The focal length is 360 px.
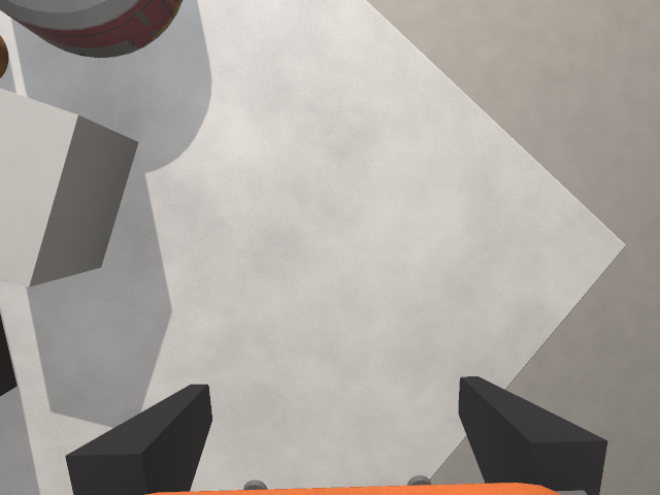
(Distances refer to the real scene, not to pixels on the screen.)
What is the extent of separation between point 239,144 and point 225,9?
0.213 feet

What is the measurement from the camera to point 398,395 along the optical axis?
8.02 inches

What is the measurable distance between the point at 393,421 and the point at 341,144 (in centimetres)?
15.5

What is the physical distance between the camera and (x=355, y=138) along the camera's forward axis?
0.619 ft

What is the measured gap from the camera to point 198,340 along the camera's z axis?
19.1cm

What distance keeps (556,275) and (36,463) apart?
0.298 meters

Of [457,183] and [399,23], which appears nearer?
[457,183]

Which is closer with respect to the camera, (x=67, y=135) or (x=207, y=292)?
(x=67, y=135)

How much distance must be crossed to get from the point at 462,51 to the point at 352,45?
89.0 cm

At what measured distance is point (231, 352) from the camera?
7.61 inches

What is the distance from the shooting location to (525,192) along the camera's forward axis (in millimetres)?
199

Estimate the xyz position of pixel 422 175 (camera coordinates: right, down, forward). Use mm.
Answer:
(49, -38, 193)

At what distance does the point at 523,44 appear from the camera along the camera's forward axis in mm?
927

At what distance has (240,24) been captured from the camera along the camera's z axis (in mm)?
179

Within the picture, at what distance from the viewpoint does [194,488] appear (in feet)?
0.652

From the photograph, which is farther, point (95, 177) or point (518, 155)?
point (518, 155)

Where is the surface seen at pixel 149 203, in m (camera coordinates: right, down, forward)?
(-0.091, -0.022, 0.183)

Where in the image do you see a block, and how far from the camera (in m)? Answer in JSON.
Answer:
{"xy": [57, 190], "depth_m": 0.132}
